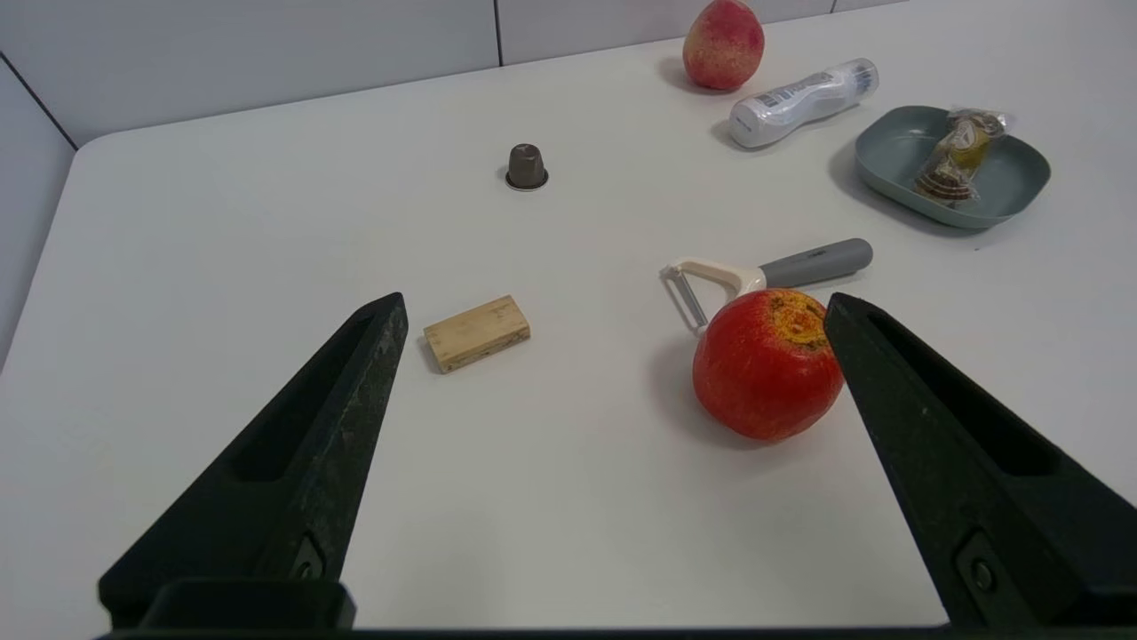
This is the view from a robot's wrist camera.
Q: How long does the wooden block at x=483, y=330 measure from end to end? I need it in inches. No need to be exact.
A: 2 in
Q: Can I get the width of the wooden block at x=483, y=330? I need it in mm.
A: 32 mm
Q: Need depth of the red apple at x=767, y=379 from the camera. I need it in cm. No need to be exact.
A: 28 cm
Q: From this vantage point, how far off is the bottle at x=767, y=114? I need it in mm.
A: 473 mm
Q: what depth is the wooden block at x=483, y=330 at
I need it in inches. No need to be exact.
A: 14 in
